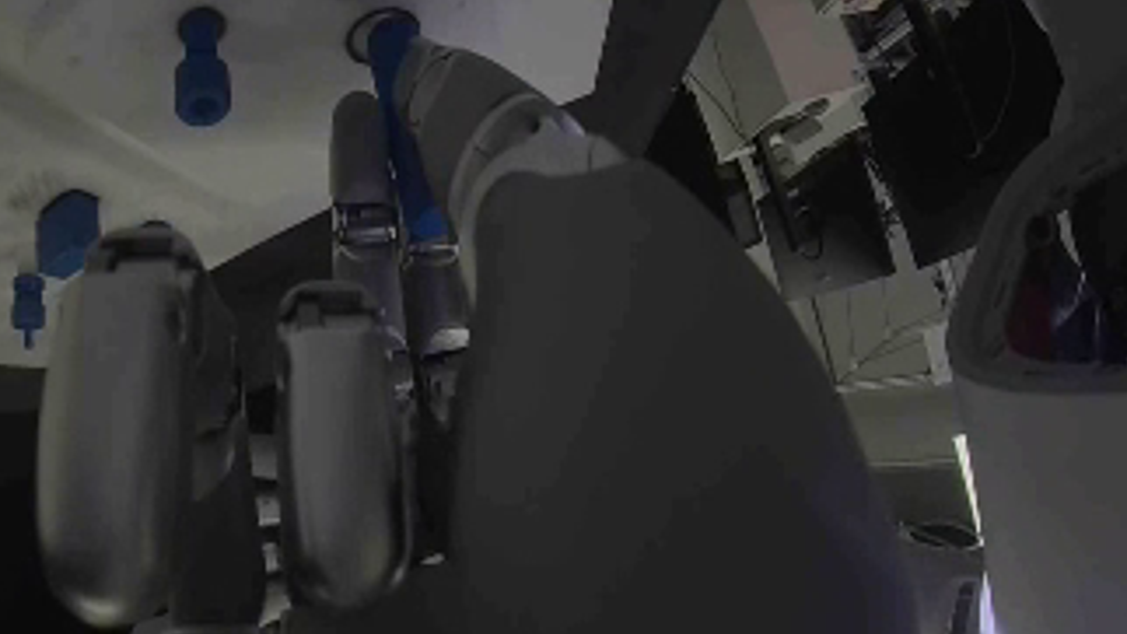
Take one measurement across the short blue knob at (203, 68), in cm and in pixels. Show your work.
Actual span ≈ 2.4 cm
Opposite edges: (203, 8), (203, 127)
Span in pixels = 127 - 8 = 119 px
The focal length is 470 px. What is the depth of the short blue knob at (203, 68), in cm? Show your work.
Depth = focal length * actual span / span in pixels = 470 * 2.4 / 119 = 9.5 cm
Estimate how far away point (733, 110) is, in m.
1.421
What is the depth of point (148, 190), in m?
0.137
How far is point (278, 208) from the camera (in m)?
0.202
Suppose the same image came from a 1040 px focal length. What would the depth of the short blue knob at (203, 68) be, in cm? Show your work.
Depth = focal length * actual span / span in pixels = 1040 * 2.4 / 119 = 21.0 cm
